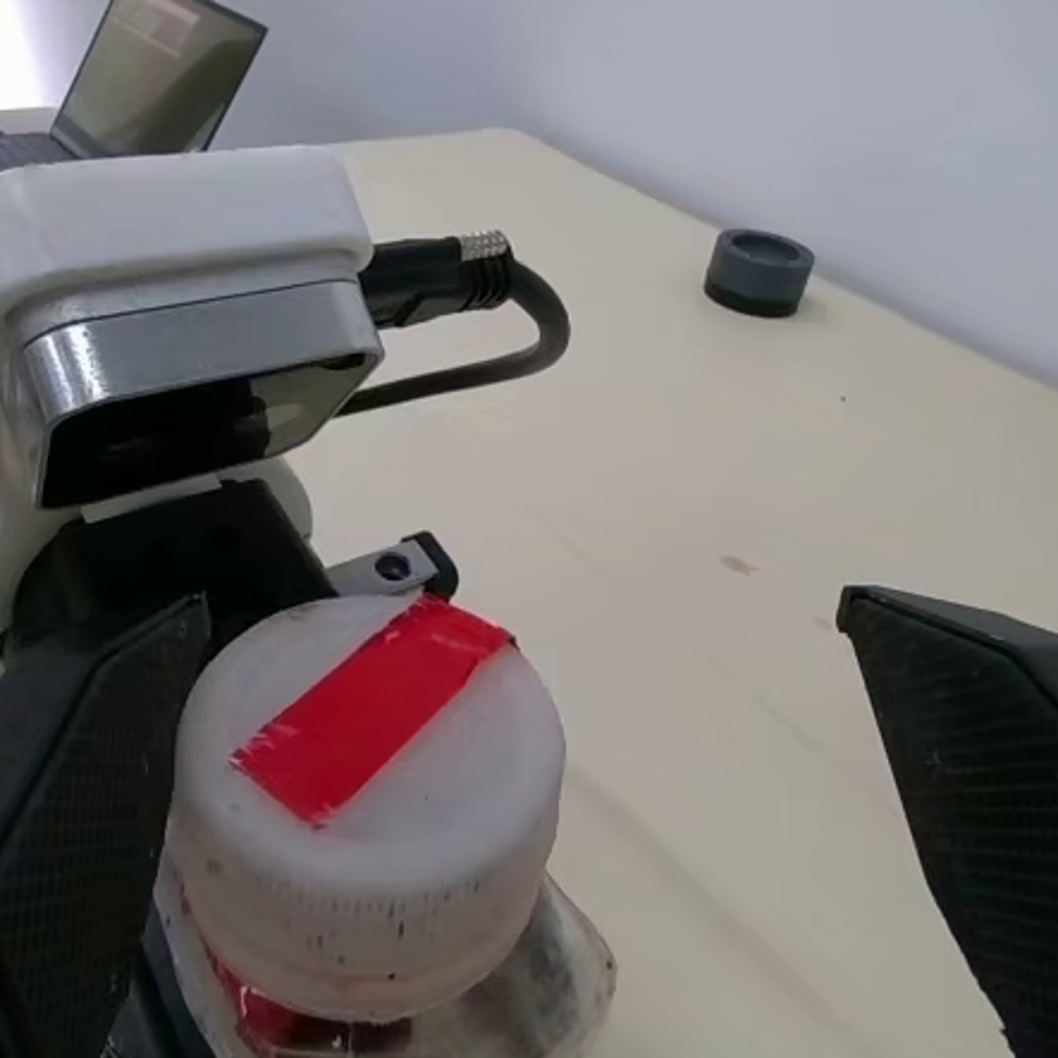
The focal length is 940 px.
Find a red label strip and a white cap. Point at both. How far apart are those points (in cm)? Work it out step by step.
Red label strip: pixel (340, 734), depth: about 9.5 cm
White cap: pixel (373, 915), depth: about 8.5 cm
Gap across the image: about 1.5 cm
Depth gap = 9.5 - 8.5 = 1.0 cm
Straight-line distance = sqrt(gap across the image^2 + depth gap^2) = sqrt(1.5^2 + 1.0^2) = 1.8 cm
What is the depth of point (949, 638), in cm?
8.3
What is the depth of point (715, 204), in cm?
74.7
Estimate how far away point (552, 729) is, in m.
0.10
